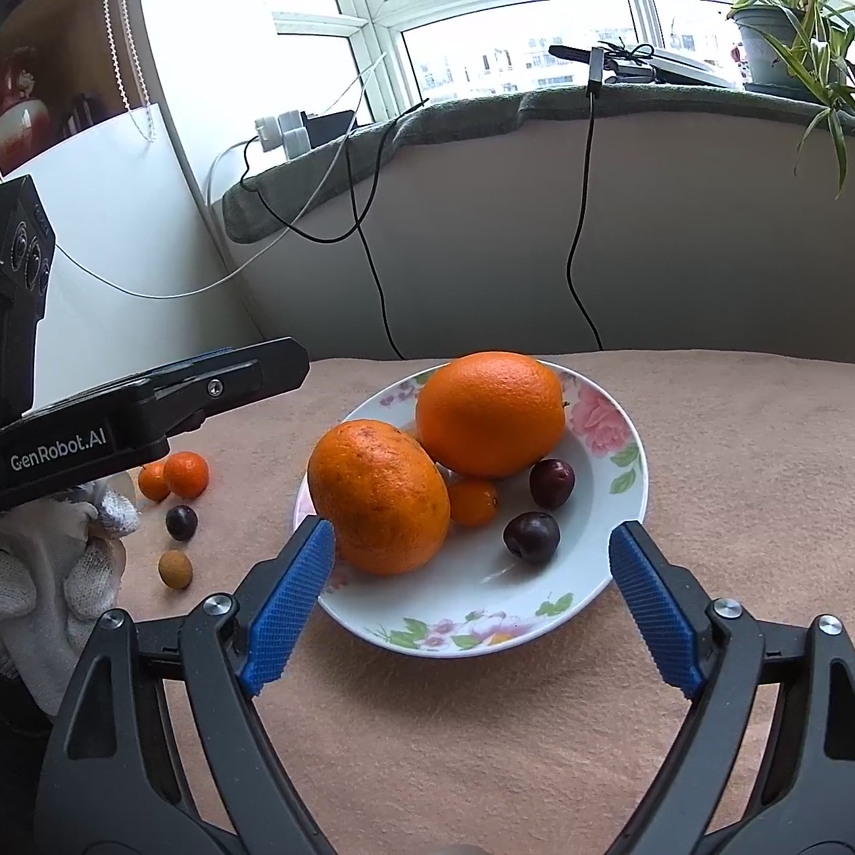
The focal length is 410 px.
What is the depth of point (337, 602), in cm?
15.6
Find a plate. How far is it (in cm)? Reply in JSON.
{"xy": [475, 601], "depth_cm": 16.0}
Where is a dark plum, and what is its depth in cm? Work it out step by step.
Position in the image: (530, 535)
Endpoints: (508, 523), (557, 547)
Size in pixels = sqrt((557 - 508)**2 + (547 - 523)**2) = 55 px
True size ~ 2.4 cm
Distance from the camera = focal length * true size / size in pixels = 410 * 2.4 / 55 = 17.9 cm
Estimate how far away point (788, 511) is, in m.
0.16
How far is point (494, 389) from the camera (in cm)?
18.1
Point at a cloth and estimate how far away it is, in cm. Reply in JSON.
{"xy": [807, 491], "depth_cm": 15.8}
